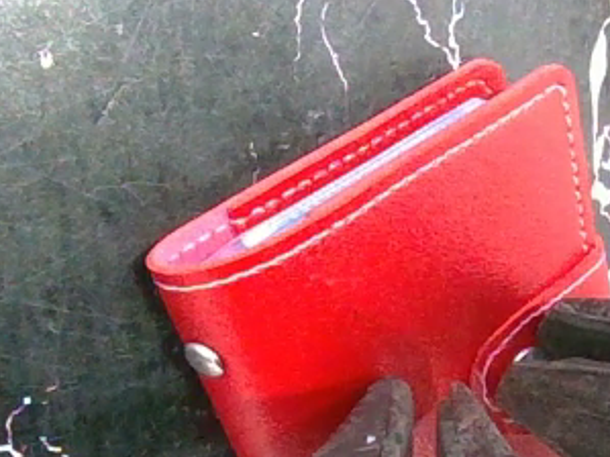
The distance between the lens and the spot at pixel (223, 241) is 13.3 centimeters.
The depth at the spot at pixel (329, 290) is 13.3 centimeters.
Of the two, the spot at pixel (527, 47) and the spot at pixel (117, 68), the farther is the spot at pixel (527, 47).
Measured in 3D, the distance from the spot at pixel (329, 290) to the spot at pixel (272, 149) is 2.4 centimeters.
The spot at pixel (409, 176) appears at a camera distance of 13.6 centimeters.
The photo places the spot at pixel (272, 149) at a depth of 14.0 centimeters.
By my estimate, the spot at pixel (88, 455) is 13.4 centimeters from the camera.
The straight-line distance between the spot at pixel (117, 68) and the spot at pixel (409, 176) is 4.4 centimeters.
